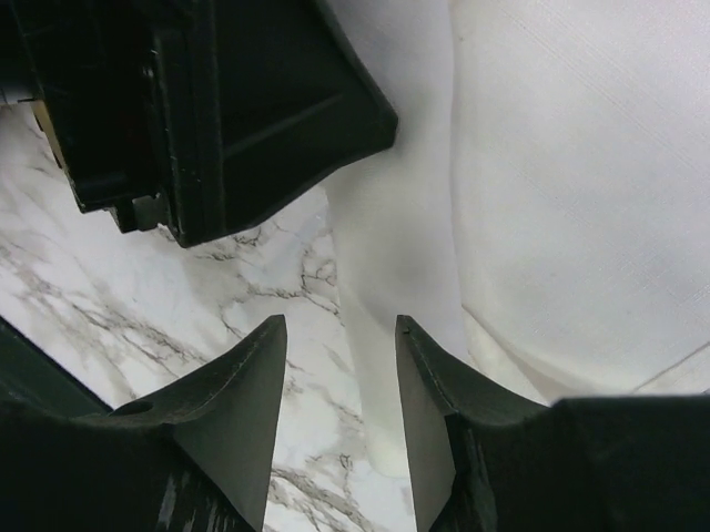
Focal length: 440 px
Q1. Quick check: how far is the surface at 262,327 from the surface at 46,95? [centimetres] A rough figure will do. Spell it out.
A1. Eight centimetres

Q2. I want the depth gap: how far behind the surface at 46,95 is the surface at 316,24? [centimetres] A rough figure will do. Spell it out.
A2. Three centimetres

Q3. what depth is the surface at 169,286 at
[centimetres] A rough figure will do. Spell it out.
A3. Twenty-six centimetres

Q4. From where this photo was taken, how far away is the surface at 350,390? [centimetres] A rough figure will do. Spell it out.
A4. Twenty-five centimetres

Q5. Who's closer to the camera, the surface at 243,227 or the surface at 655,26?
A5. The surface at 243,227

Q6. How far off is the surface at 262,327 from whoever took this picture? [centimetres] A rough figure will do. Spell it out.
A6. Thirteen centimetres

